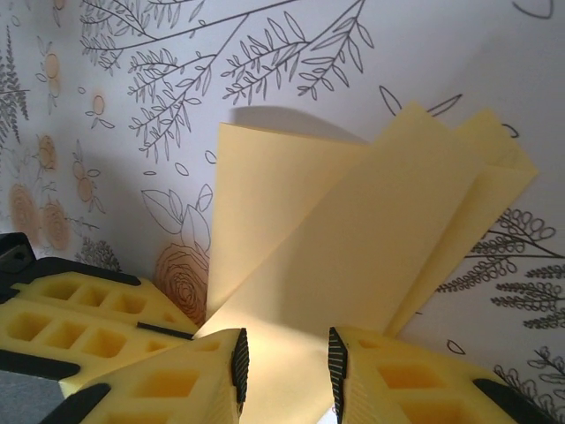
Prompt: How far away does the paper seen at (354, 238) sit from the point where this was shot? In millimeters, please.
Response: About 89 millimeters from the camera.

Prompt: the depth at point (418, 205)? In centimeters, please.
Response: About 8.0 centimeters.

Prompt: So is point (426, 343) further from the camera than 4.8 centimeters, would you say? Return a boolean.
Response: True

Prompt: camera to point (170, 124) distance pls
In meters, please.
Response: It's about 0.124 meters away.

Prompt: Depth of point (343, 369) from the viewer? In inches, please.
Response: Its depth is about 3.1 inches.

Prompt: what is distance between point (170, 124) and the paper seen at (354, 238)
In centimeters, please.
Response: That's roughly 7.9 centimeters.

